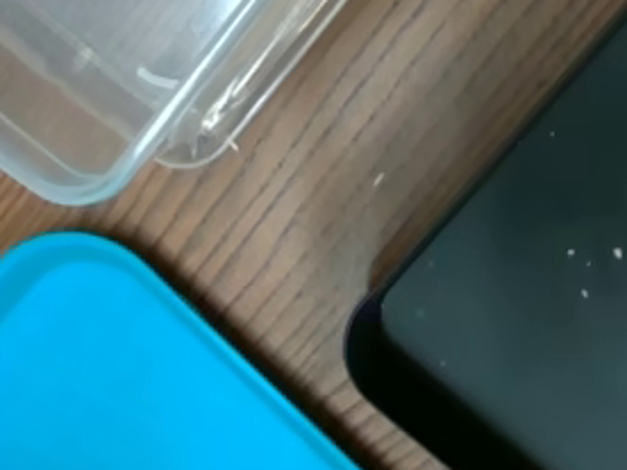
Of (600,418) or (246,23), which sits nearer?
(246,23)

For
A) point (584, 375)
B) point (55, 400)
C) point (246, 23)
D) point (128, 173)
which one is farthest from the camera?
point (55, 400)

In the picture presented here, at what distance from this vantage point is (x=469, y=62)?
10.81 inches

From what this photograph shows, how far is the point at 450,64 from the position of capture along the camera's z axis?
0.276 meters

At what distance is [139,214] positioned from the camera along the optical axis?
0.308 metres

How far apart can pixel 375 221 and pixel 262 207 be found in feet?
0.151

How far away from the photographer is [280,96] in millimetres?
288

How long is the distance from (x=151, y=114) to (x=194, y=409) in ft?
0.414

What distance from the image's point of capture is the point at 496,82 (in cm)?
27.5

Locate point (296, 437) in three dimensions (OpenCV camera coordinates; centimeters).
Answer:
(-0.8, 8.3, 31.3)

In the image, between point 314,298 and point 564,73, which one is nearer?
point 564,73

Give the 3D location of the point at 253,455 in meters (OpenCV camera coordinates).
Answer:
(-0.026, 0.093, 0.318)

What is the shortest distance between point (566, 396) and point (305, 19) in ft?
0.579

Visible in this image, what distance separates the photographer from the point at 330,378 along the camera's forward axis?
1.010 ft

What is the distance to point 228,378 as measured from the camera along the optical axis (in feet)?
1.025

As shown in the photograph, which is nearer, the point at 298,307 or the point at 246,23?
the point at 246,23

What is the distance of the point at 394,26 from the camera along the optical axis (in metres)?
0.276

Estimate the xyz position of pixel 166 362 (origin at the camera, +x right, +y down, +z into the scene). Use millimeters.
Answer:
(-63, 54, 316)

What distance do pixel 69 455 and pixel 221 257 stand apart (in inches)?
4.60

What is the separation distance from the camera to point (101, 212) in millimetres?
310

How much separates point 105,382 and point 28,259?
0.206ft

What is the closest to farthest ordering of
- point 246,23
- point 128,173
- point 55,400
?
point 128,173
point 246,23
point 55,400

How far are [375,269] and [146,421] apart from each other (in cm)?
12.1
